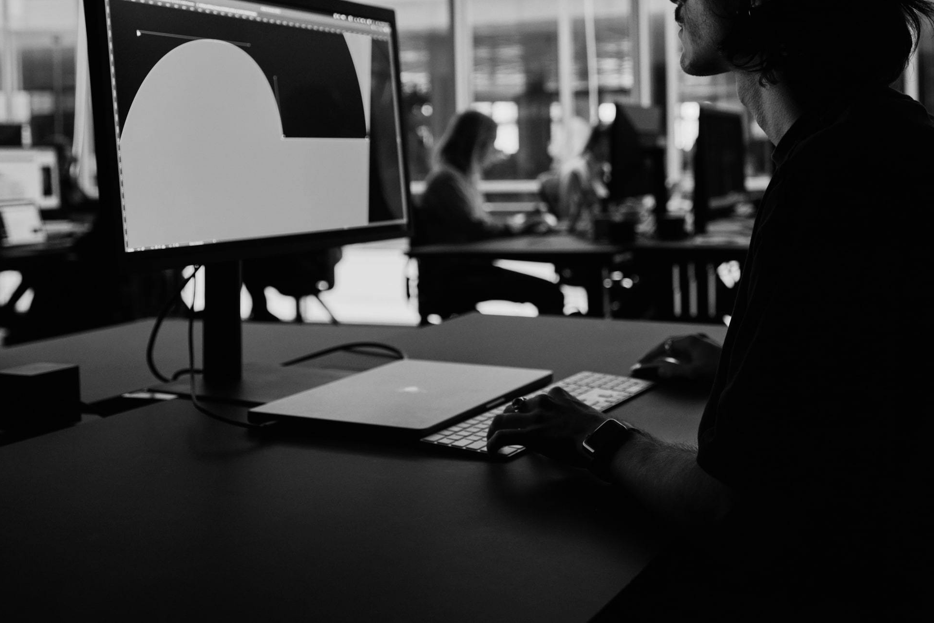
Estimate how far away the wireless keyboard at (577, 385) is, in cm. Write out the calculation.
Endpoints: (423, 441), (650, 383)
Actual span ≈ 28.7 cm
Span in the image = √((650 − 423)² + (441 − 383)²) = 234 px
Focal length ≈ 990 px
Distance from the camera = focal length × actual span / span in the image = 990 × 28.7 / 234 = 121.4 cm
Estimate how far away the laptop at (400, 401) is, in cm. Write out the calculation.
Endpoints: (249, 416), (551, 372)
Actual span ≈ 36.4 cm
Span in the image = √((551 − 249)² + (416 − 372)²) = 305 px
Distance from the camera = focal length × actual span / span in the image = 990 × 36.4 / 305 = 118.2 cm
